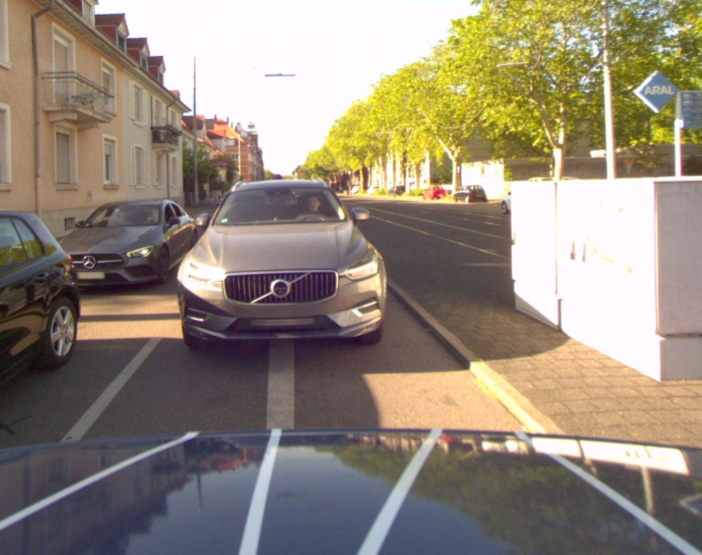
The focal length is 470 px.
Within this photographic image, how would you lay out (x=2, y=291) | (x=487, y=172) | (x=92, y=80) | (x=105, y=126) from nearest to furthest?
(x=2, y=291) → (x=92, y=80) → (x=105, y=126) → (x=487, y=172)

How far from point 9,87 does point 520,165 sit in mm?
42622

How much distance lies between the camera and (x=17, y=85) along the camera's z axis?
11.1 metres

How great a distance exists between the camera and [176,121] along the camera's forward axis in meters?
30.1

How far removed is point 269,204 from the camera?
5.55 m

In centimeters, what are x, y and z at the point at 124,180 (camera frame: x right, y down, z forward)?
(-1041, -432, 1995)

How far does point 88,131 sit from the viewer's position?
15.2m

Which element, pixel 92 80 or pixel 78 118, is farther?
pixel 92 80

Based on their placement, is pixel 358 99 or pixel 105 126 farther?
pixel 358 99

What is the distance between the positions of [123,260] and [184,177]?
2835 centimetres

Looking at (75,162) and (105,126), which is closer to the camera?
(75,162)

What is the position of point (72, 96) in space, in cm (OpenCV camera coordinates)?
(-972, -618, 1446)

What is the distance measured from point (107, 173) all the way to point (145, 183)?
4382mm

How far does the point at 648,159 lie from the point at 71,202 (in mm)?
47333

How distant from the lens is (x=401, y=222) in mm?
19041

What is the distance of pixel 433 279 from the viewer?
8.09 metres

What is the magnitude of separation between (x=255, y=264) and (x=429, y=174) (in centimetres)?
6860

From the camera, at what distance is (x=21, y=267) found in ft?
12.3

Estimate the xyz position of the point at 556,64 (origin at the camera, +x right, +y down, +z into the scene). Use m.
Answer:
(13.58, -14.34, 32.38)

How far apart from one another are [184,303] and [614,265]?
3384mm

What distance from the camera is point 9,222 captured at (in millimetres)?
11170

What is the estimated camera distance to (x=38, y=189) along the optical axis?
12402 mm

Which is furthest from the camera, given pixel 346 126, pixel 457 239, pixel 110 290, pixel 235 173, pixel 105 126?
pixel 346 126
